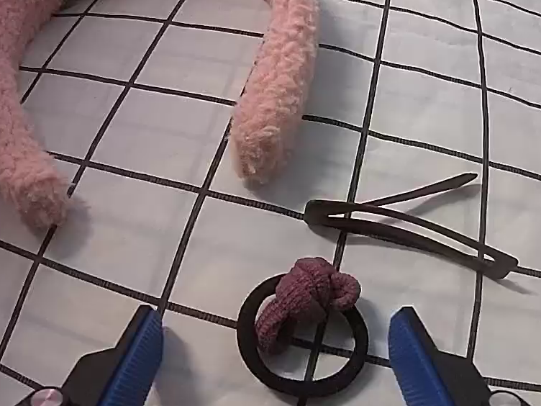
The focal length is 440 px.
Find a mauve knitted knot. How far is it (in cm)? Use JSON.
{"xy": [313, 288], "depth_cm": 11.4}
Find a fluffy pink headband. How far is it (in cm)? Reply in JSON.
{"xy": [265, 119], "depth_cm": 13.2}
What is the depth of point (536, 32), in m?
0.19
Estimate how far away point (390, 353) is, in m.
0.11
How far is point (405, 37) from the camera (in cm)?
18.3
